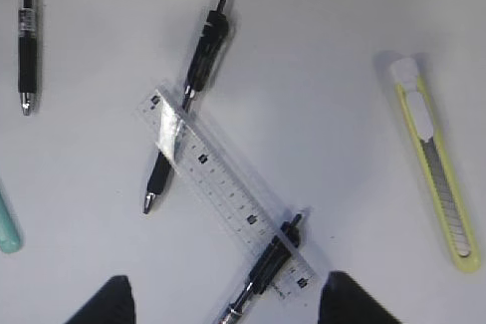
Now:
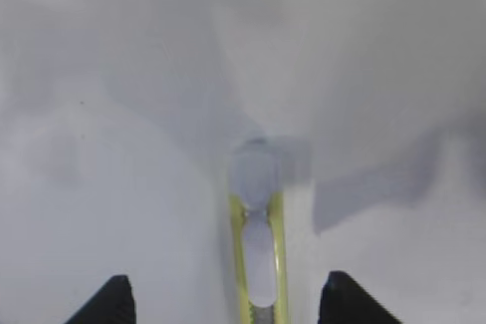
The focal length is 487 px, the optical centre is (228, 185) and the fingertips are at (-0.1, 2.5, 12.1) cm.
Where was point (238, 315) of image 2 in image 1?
[413, 148]
